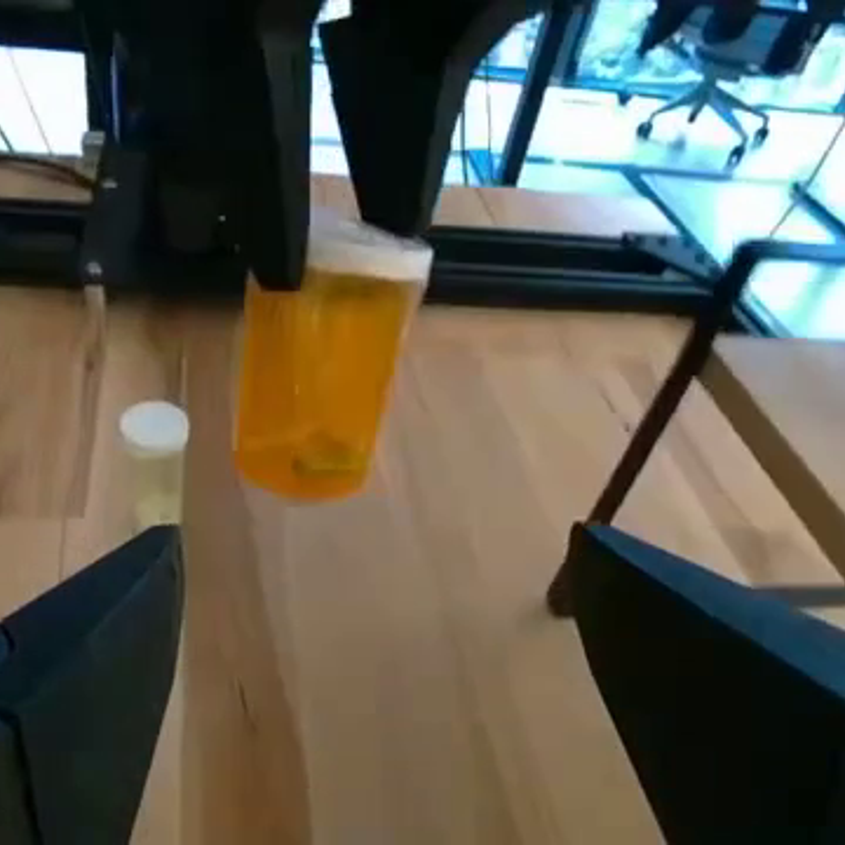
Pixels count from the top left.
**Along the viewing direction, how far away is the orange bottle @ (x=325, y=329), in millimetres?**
186

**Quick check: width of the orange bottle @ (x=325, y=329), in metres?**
0.040

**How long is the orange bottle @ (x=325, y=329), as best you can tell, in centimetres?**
7.2

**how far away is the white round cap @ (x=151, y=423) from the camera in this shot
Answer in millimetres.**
298

